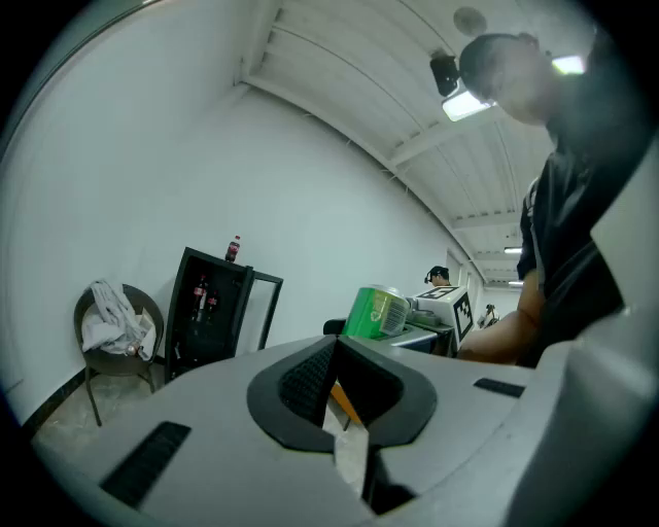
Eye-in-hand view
Q: Compare the can at pixel [376, 311] with the spot at pixel [422, 266]: which one is closer to the camera? Tell me briefly.
A: Pretty sure it's the can at pixel [376, 311].
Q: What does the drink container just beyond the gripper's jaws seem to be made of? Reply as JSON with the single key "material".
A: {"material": "metal"}
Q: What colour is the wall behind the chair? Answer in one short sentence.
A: The wall is white.
Q: If you measured straight from the spot at pixel [318, 317] to the can at pixel [376, 311] with a ruler, what would you get, in meters? Tell me briefly.
A: Straight line: 1.30 m.
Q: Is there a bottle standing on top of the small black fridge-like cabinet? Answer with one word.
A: Yes
Q: How far away does the spot at pixel [307, 323] sit from the point where this was shot, in meters? Tell me briefly.
A: Close to 1.29 m.
Q: How far from the camera would you say the spot at pixel [318, 317] is, in meters? Tell me briefly.
A: Roughly 1.35 m from the viewpoint.
